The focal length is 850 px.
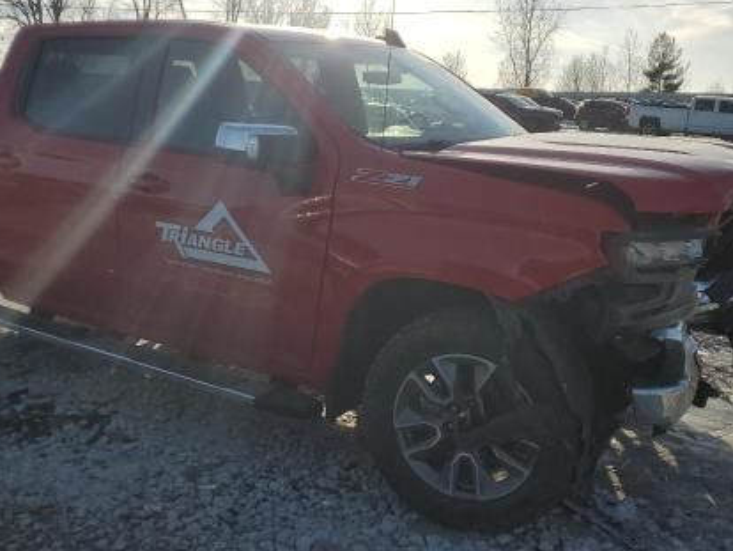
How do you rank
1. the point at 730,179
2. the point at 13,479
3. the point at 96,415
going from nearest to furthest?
the point at 730,179, the point at 13,479, the point at 96,415

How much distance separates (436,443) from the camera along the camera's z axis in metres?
3.44

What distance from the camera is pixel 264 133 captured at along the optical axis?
338 centimetres

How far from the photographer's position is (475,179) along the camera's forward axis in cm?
324

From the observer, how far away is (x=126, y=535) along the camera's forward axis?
3310 millimetres

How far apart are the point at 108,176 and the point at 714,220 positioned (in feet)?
9.10

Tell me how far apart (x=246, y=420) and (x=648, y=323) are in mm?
2208

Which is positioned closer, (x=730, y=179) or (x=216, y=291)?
(x=730, y=179)

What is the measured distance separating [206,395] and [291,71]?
198 centimetres

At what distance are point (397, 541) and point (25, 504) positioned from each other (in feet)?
5.09

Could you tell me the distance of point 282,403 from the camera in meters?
3.68

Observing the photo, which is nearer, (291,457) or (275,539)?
(275,539)

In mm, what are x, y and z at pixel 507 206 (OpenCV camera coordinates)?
(521, -256, 3174)

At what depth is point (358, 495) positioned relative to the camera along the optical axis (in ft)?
12.3

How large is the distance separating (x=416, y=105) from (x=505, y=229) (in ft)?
4.08

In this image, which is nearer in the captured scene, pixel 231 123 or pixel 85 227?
pixel 231 123

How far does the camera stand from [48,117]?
4.60m

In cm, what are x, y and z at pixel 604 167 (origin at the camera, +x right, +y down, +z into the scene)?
(88, -40, 317)

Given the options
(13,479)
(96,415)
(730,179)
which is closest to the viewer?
(730,179)

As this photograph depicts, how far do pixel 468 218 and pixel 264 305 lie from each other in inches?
41.5

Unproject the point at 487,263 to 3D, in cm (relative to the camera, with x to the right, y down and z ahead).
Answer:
(45, -5, 320)

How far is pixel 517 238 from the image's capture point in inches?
124

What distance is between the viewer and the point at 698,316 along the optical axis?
3986mm
